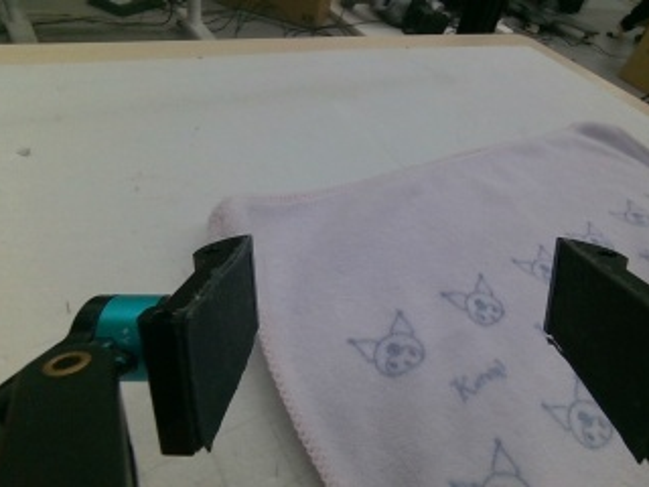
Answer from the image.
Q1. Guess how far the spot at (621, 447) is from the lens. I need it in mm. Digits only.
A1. 161

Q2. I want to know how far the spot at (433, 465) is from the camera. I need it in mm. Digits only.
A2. 147

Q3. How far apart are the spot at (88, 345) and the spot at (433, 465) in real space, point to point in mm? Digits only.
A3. 122

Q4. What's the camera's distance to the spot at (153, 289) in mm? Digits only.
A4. 180

